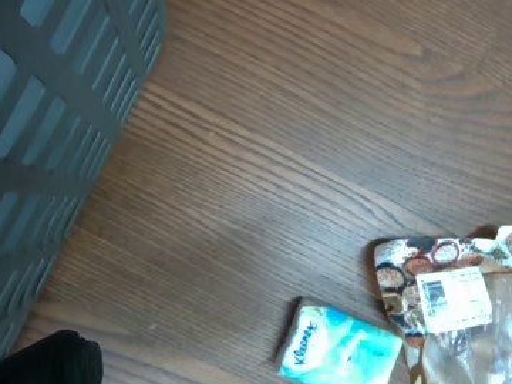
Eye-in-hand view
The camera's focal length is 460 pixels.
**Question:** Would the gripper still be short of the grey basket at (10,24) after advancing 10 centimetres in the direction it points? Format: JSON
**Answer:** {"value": false}

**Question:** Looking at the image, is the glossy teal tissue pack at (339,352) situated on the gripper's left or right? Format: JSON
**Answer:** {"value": "right"}

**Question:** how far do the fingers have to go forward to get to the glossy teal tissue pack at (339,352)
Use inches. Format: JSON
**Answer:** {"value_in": 6.3}

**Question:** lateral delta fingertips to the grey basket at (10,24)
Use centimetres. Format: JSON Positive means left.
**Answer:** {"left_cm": 8.1}

